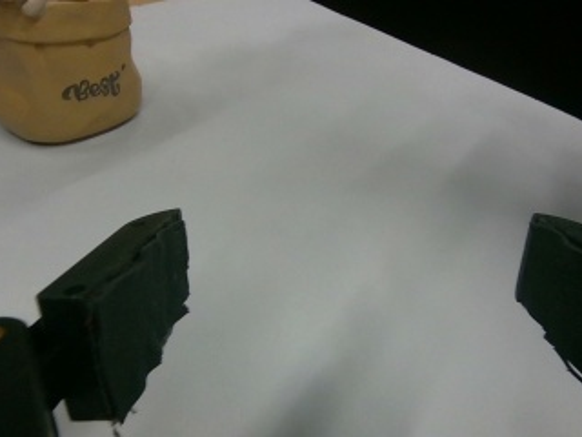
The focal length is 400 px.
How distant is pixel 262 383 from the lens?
16.2 centimetres

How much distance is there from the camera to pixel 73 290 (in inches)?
2.65

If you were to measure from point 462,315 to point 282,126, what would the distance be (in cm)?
18.0

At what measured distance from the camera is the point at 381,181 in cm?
26.9

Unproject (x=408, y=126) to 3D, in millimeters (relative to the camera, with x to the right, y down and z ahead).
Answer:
(99, -77, 327)

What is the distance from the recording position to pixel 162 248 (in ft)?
0.28

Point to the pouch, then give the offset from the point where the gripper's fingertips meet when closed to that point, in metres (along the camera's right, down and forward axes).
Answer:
(53, 77), offset (-0.141, -0.082, 0.102)

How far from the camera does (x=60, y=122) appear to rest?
230mm

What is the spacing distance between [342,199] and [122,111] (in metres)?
0.15

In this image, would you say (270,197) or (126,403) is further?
(270,197)

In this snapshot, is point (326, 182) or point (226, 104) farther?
point (226, 104)

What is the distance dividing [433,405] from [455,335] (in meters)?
0.04

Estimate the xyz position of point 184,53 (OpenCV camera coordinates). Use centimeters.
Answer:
(-9.2, -14.4, 35.1)

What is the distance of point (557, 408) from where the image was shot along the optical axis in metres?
0.17

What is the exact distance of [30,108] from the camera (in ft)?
0.72

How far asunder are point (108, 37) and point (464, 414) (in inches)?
10.22

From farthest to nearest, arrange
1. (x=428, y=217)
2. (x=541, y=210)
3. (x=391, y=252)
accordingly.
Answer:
(x=541, y=210) > (x=428, y=217) > (x=391, y=252)

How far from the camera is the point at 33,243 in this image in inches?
7.57
